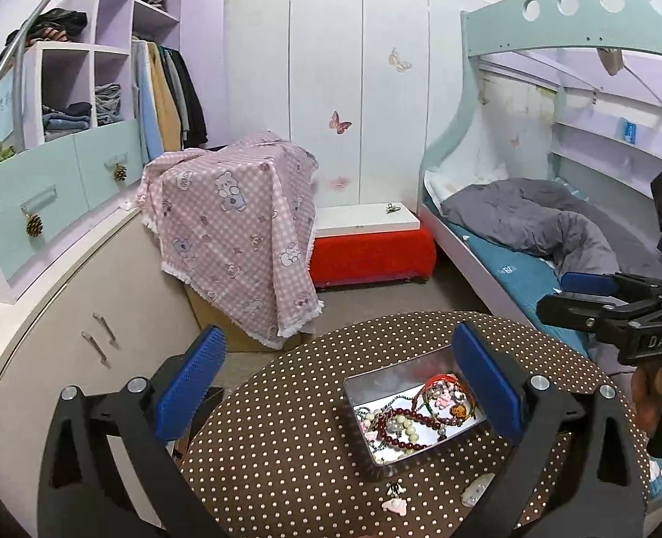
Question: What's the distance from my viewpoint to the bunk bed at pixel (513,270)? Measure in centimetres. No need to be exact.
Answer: Estimated at 94 cm.

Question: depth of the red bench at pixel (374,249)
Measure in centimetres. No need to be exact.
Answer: The depth is 142 cm.

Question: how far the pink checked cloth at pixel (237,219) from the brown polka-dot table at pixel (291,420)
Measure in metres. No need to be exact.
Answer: I get 0.72 m.

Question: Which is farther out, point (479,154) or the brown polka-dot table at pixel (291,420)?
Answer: Point (479,154) is the more distant one.

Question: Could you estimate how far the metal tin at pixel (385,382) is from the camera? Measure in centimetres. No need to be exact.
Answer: It's about 26 cm away.

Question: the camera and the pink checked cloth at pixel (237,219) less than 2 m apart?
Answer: yes

